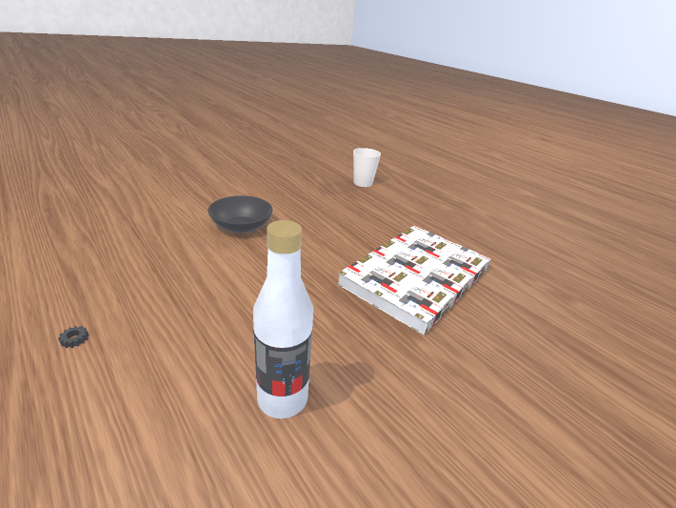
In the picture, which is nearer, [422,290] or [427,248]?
[422,290]

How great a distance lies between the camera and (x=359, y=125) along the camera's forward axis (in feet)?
5.068

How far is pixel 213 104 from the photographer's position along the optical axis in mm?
1613

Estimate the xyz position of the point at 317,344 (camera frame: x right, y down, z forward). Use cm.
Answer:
(-2.8, 12.7, 53.5)

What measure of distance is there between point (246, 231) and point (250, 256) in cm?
6.7

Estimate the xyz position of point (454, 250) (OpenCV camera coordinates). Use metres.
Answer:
(0.226, -0.007, 0.735)

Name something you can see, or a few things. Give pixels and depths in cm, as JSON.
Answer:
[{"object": "bowl", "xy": [240, 213], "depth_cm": 81.9}, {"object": "gear", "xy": [73, 341], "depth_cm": 49.4}, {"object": "cup", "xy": [365, 166], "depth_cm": 98.2}, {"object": "bottle", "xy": [283, 326], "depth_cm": 35.9}]

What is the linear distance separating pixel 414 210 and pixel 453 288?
1.111 ft

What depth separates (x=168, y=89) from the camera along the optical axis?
1.769 m

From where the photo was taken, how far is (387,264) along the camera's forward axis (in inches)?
26.53

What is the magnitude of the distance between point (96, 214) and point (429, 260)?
0.663 metres

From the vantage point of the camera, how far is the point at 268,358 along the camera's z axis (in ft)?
1.260

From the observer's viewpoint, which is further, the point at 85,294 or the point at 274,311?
the point at 85,294

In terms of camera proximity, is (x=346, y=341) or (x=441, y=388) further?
(x=346, y=341)

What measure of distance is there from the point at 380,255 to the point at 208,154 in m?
0.681

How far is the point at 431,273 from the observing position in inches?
26.11

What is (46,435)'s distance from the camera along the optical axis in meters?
0.398

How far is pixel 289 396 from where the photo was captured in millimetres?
417
